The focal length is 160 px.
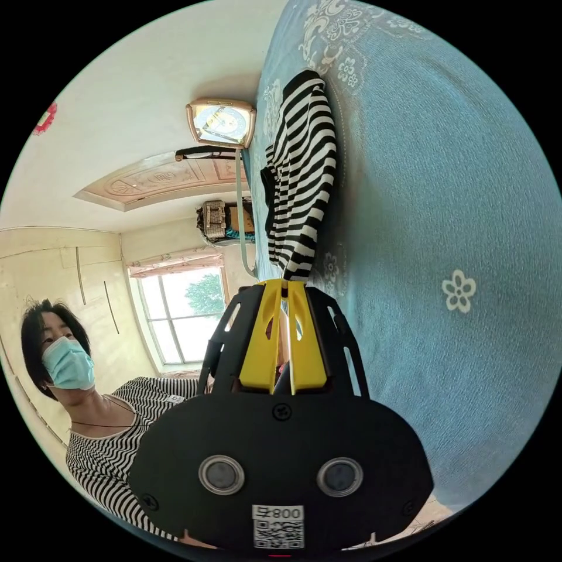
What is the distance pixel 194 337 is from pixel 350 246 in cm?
372.3

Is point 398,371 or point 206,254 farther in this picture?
point 206,254

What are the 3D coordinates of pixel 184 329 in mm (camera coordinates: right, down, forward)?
(-2063, 939, 3014)

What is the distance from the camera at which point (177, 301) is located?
283.2 centimetres

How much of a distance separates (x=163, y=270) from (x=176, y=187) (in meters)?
1.60

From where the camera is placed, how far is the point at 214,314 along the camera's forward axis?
9.889ft

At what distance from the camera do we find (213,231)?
1826mm

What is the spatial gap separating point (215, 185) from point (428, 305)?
1988mm

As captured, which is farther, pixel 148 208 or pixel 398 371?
pixel 148 208

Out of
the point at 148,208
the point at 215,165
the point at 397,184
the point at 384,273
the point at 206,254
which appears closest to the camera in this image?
the point at 397,184

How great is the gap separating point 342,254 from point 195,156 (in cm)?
119.4

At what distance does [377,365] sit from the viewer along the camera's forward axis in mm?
101

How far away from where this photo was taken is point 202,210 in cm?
184.8

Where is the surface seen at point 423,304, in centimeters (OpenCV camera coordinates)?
(7.3, 1.0, 6.6)

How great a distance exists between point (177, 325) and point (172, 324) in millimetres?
110

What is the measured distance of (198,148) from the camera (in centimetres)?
71.6

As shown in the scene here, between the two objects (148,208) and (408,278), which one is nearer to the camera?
(408,278)

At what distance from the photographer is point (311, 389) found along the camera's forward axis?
0.06m

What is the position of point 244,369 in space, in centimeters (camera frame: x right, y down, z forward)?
(-1.6, 3.5, 6.3)

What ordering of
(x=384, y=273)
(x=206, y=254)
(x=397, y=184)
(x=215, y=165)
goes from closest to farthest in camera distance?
1. (x=397, y=184)
2. (x=384, y=273)
3. (x=215, y=165)
4. (x=206, y=254)

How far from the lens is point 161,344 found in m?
3.00

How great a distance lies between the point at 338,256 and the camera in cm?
14.3

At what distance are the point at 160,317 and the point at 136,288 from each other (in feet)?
2.57
